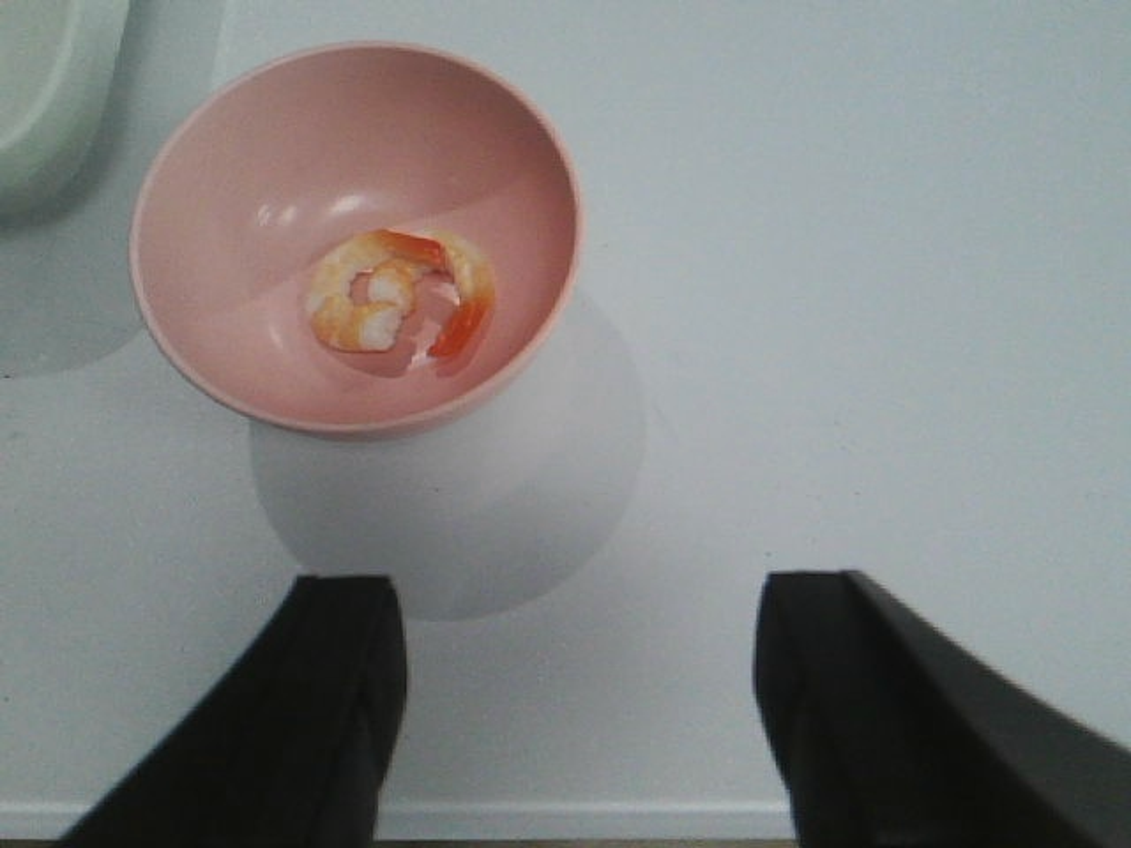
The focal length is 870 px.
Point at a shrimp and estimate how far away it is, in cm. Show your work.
Pixel: (363, 287)
Endpoints: (397, 338), (405, 234)
Apparent span = √((405 - 397)² + (338 - 234)²) = 104 px
Actual span ≈ 3.7 cm
Depth = focal length · actual span / apparent span = 870 · 3.7 / 104 = 31.0 cm
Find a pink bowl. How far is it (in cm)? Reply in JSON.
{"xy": [343, 140], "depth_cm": 30.4}
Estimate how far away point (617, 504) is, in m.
0.30
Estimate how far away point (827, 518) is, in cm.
29.8
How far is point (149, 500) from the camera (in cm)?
29.6
